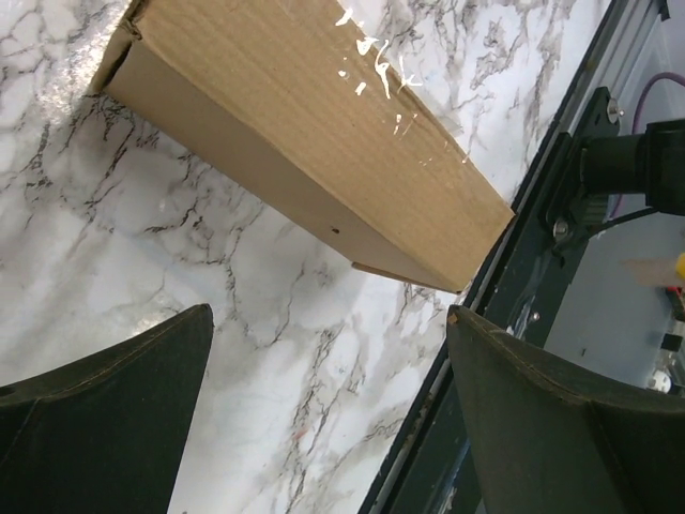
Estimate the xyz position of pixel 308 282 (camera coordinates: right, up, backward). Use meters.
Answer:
(-0.023, -0.013, -0.269)

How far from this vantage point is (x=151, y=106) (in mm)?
173

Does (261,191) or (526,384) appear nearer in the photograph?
(526,384)

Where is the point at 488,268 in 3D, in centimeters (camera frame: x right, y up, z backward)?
(13.4, -0.6, -39.3)

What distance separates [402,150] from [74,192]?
0.147 meters

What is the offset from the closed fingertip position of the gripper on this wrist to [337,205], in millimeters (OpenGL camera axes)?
(3, 42, -22)

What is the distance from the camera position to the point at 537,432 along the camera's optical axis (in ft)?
0.264

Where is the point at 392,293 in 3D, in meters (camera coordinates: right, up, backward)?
(0.035, -0.024, -0.317)

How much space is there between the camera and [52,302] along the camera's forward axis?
18.5 cm

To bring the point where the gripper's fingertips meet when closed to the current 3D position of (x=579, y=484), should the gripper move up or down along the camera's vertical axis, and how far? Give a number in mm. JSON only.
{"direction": "down", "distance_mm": 17}

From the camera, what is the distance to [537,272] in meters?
0.448

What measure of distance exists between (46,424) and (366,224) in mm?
130

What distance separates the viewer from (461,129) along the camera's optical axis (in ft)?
1.137

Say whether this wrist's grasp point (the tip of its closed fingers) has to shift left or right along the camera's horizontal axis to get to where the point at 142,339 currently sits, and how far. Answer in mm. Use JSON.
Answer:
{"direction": "left", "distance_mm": 46}

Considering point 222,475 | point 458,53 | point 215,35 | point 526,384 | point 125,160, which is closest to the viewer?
point 526,384

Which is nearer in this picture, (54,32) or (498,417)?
(498,417)

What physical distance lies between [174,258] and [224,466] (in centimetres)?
12.7

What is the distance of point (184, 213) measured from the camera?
0.217 meters

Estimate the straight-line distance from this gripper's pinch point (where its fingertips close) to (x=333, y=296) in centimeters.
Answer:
13.4

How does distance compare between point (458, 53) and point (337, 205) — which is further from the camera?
point (458, 53)

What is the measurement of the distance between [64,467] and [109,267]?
14.5 cm

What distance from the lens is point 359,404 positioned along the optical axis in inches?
12.13

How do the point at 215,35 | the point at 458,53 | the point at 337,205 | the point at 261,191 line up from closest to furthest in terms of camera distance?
the point at 215,35 → the point at 337,205 → the point at 261,191 → the point at 458,53

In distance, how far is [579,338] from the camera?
52.8 centimetres

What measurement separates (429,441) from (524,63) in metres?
0.360

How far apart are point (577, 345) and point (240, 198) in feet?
1.567

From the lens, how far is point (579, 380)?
82 mm
